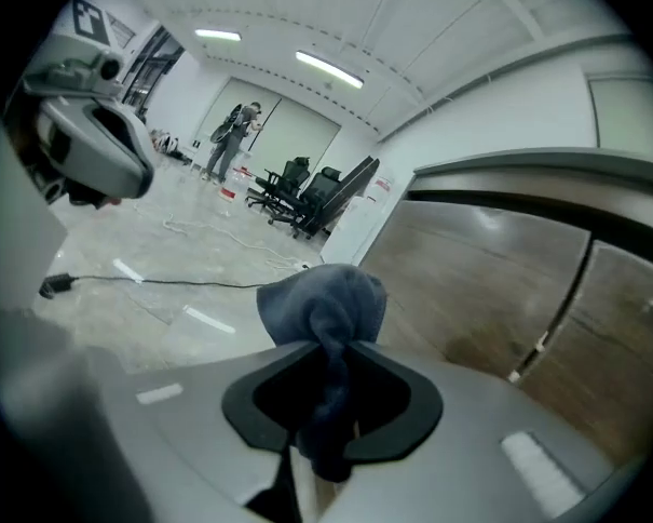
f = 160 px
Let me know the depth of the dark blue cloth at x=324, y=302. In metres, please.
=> Depth: 0.101 metres.
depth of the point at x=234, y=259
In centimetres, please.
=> 95.6 centimetres or so.
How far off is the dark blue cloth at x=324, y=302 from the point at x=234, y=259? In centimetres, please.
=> About 103.3 centimetres, straight-line.
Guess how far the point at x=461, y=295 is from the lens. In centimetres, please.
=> Depth: 15.7 centimetres.
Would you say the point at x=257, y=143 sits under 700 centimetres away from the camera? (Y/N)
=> Y.
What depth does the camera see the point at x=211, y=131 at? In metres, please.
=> It's 2.574 metres away.
